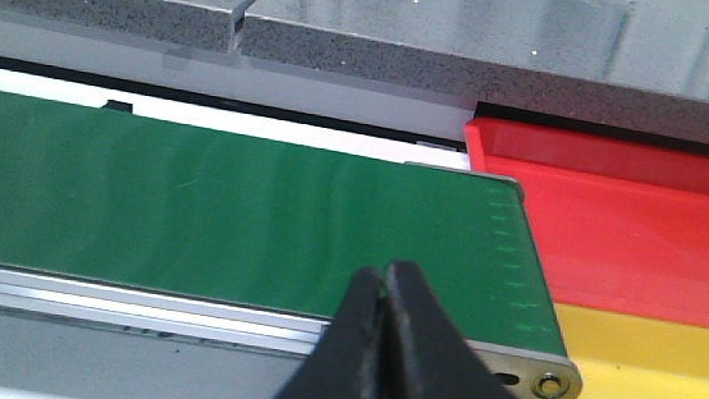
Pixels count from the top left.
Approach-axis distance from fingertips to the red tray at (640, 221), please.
35.2 cm
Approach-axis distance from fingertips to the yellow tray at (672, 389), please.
17.7 cm
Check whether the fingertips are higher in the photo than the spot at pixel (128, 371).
yes
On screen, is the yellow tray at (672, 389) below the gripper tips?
yes
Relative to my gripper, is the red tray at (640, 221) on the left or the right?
right
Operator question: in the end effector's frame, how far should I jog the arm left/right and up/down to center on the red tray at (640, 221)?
right 20.9 cm and down 16.7 cm
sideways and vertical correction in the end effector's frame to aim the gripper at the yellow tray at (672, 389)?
right 15.8 cm and down 17.7 cm
